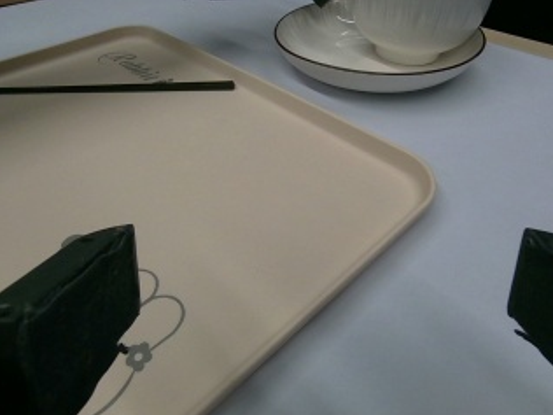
Input: Does the cursive word at (135, 67) fall at a range of less than 0.2 m from the camera?
1. No 2. Yes
Output: 1
Input: How far from the camera would you say pixel (9, 242) is?
1. 0.22 m 2. 1.03 m 3. 0.47 m 4. 0.10 m
Output: 1
Input: How much further from the lens than pixel (125, 321) is pixel (268, 84)?
1. 0.32 m 2. 0.22 m
Output: 2
